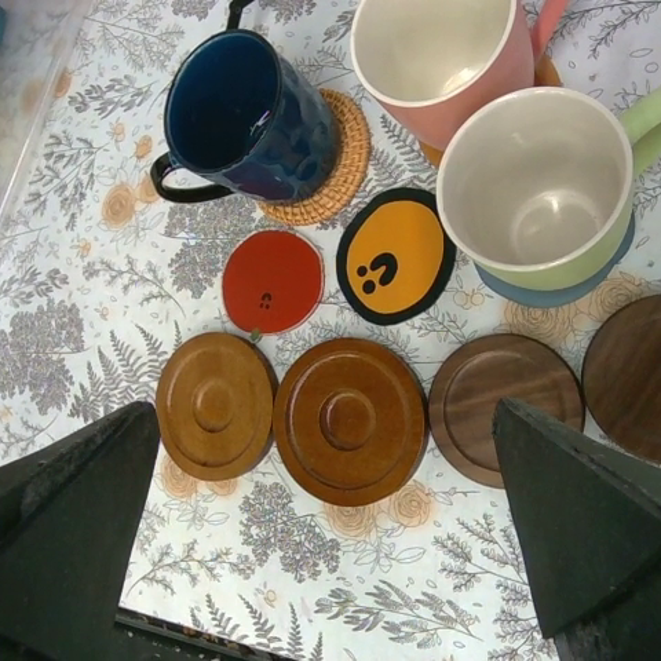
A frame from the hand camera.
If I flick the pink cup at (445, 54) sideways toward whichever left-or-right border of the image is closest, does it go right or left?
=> right
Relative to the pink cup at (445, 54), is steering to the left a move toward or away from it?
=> away from
